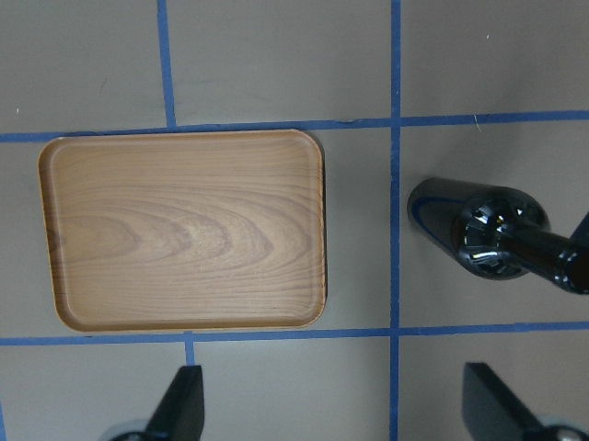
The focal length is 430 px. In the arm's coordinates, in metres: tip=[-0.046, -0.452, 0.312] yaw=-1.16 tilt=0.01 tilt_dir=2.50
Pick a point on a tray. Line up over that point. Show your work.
Tray: pixel (185, 231)
Spot straight below the gripper: (312, 238)
Gap right in the picture ≈ -0.144 m
Gap up in the picture ≈ 0.013 m
Picture right, in the arm's axes = (cos(yaw), sin(yaw)) = (cos(-1.16), sin(-1.16)) = (0.399, -0.917)
Picture up, in the arm's axes = (-sin(yaw), cos(yaw)) = (0.917, 0.399)
Move = gap right · picture right + gap up · picture up = -0.144 · (0.399, -0.917) + 0.013 · (0.917, 0.399) = (-0.046, 0.137) m
New position = tip + move = (-0.046, -0.452) + (-0.046, 0.137) = (-0.092, -0.315) m
Distance to move = √((-0.046)² + 0.137²) = 0.145 m
Already lined up (within 0.02 m)? 0.145 ≥ 0.02, so no
